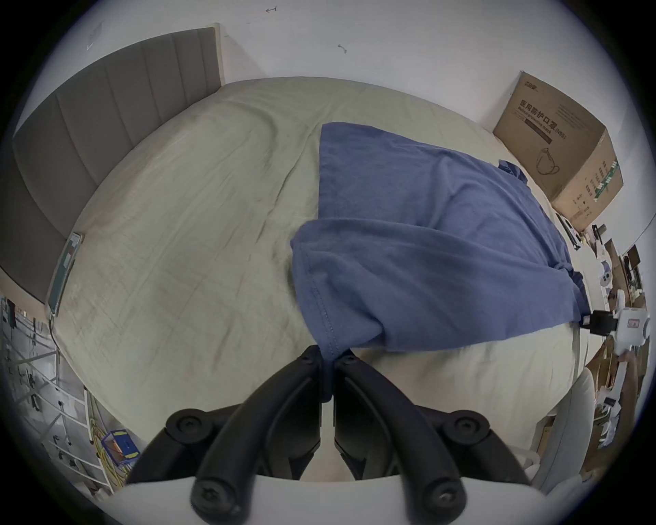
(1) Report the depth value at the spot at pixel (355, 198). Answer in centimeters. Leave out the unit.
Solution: 21.5
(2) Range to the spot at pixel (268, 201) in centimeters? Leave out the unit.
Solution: 20.2
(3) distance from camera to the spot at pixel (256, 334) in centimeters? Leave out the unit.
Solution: 13.7
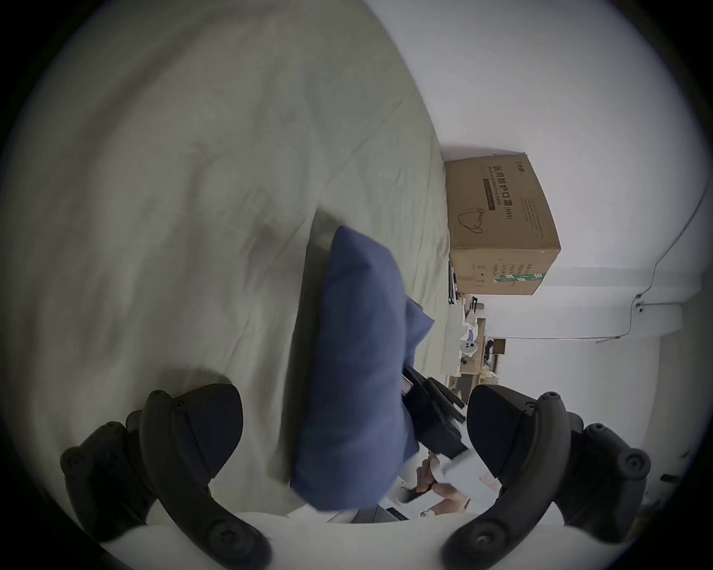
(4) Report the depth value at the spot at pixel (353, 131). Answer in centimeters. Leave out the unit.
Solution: 17.8
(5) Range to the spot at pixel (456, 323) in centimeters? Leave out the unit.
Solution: 75.1
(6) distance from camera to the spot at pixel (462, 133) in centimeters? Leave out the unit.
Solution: 79.1
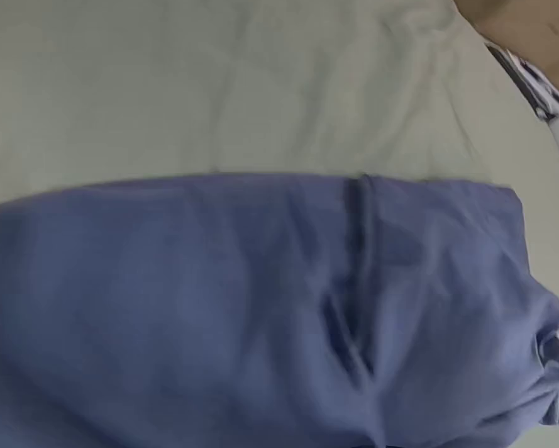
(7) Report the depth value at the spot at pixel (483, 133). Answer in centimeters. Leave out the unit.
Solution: 32.1
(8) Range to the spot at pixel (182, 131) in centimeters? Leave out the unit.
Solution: 18.3
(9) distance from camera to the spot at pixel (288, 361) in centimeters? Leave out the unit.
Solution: 13.1
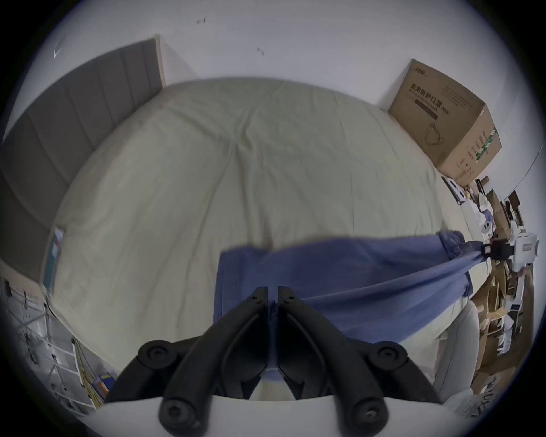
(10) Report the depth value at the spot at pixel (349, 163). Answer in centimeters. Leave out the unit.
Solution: 33.7
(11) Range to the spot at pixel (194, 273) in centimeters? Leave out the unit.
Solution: 18.1
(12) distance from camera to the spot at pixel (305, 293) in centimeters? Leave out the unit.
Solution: 17.7
